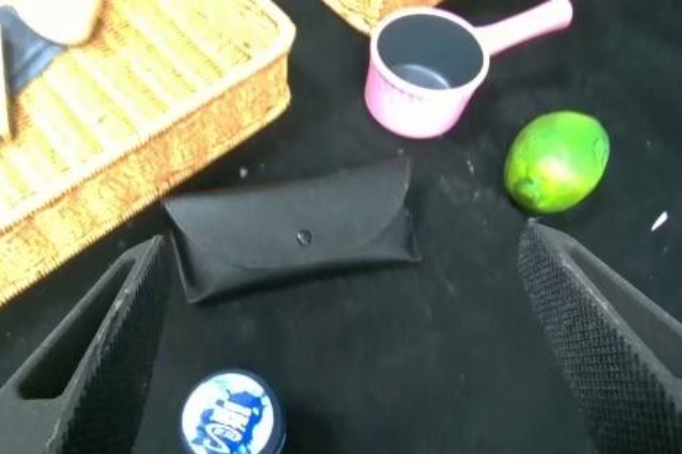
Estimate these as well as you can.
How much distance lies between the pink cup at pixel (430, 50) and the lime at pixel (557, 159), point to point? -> 14.2 cm
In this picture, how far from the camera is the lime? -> 31.3 cm
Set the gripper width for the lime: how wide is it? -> 6.2 cm
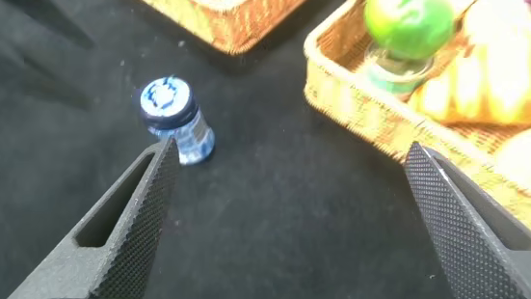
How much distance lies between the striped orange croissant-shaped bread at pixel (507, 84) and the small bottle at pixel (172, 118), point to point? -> 27.3 cm
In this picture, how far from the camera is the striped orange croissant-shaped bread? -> 25.0 cm
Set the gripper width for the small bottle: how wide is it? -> 4.4 cm
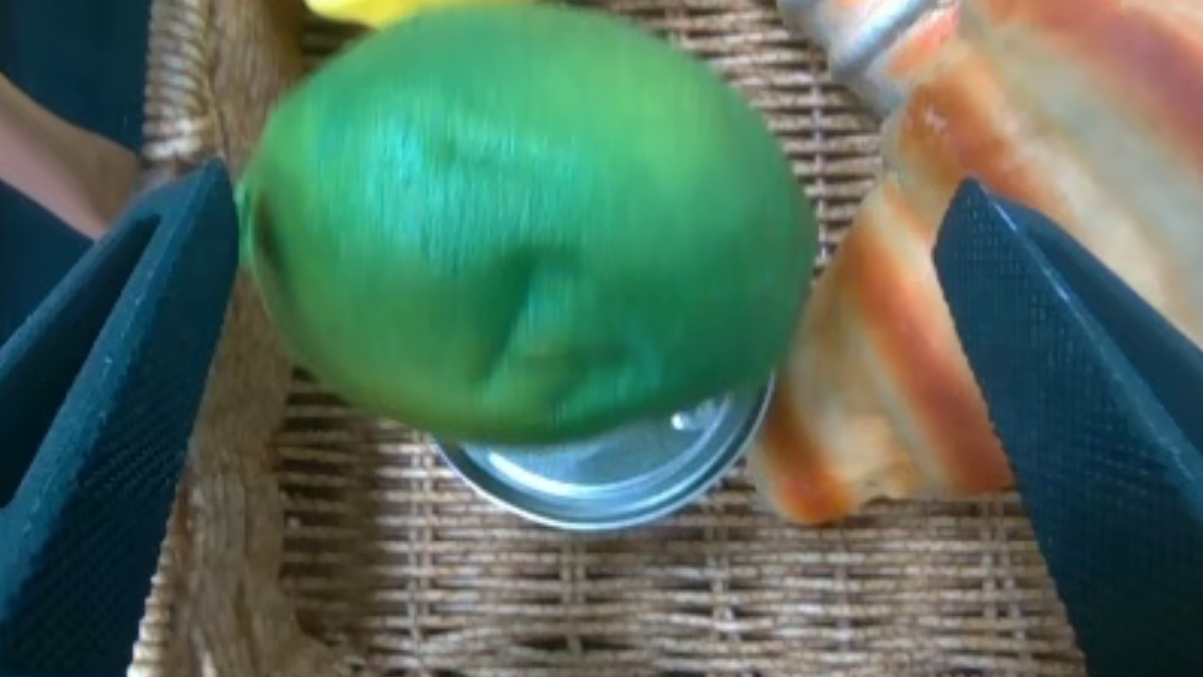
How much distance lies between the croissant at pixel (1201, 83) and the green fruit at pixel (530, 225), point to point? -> 9.9 cm
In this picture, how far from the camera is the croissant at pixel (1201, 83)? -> 13.6 cm
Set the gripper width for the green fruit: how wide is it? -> 7.1 cm
